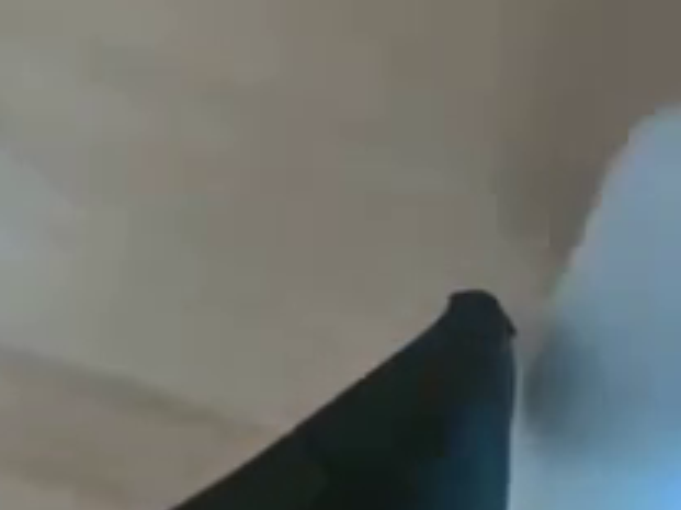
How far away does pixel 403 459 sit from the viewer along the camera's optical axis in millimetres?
70

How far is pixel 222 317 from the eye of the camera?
0.134 meters

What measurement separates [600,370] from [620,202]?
0.019 meters

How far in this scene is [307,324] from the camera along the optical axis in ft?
0.424

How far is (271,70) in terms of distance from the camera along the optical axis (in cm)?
11.2

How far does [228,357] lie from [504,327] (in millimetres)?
51

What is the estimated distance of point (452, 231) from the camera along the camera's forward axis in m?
0.114

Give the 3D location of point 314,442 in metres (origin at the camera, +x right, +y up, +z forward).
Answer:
(-0.001, -0.012, 0.073)

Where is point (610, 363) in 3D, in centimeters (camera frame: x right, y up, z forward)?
(2.7, -1.1, 10.6)

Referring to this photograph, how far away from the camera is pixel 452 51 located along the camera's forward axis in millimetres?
102

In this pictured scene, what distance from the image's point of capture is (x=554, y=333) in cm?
11.1

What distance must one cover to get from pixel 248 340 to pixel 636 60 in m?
0.060

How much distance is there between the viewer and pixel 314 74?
11.0cm

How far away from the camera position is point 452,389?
0.259 ft

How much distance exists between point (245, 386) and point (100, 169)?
3.1 centimetres

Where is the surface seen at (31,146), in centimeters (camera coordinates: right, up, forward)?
(-3.3, 1.2, 13.0)
